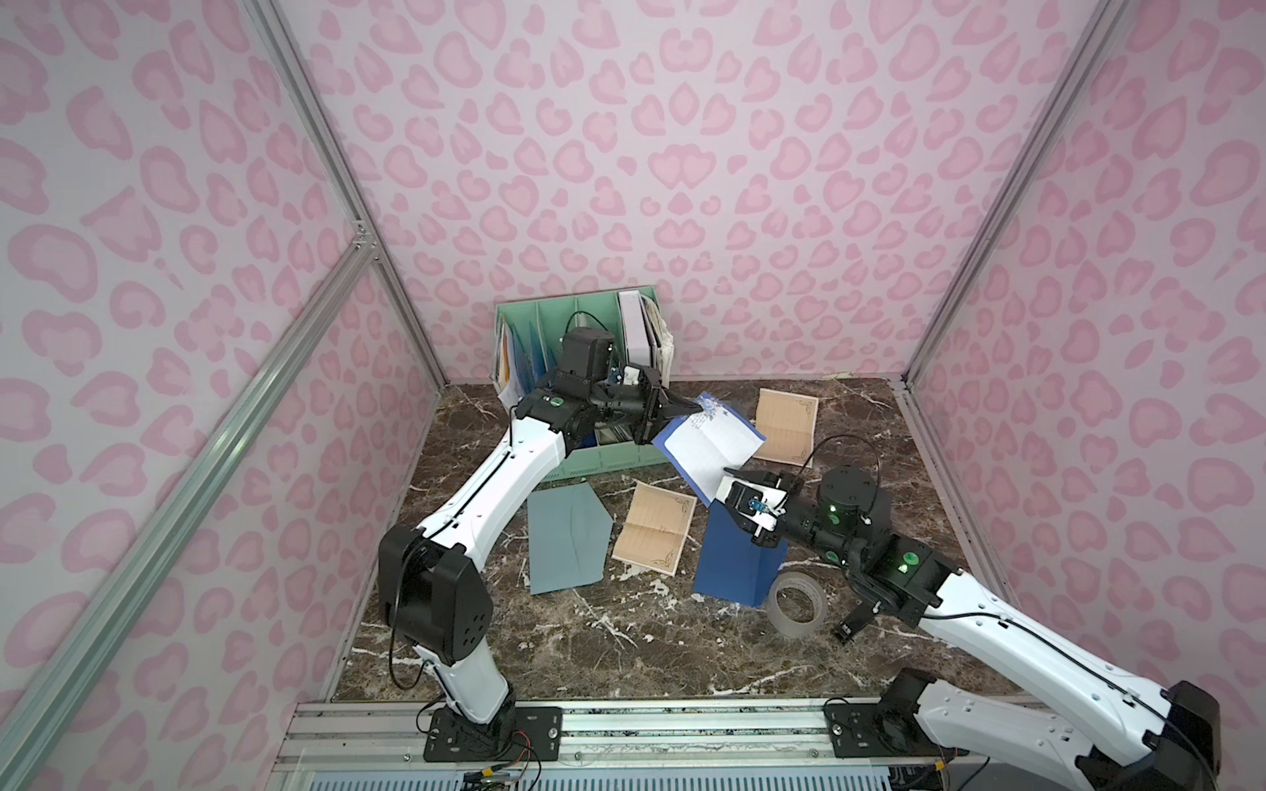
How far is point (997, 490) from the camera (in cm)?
99.0
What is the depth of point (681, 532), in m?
0.968
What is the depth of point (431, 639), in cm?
47.2
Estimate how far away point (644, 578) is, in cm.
91.4
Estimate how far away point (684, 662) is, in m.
0.819
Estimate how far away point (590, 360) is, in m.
0.629
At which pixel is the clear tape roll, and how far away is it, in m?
(795, 604), 0.879 m
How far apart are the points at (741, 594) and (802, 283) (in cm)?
65.9
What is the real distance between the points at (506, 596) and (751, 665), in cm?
44.2
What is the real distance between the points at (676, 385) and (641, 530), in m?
0.407
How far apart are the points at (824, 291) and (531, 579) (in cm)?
85.6
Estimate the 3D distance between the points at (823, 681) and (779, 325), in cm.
74.4
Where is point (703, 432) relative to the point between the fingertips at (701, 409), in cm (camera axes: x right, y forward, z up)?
0.2, -1.7, -3.4
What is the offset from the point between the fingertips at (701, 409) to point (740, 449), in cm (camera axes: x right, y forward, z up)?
6.0, 0.0, -6.0
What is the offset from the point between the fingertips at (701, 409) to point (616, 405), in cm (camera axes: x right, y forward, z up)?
-12.2, -7.0, 0.4
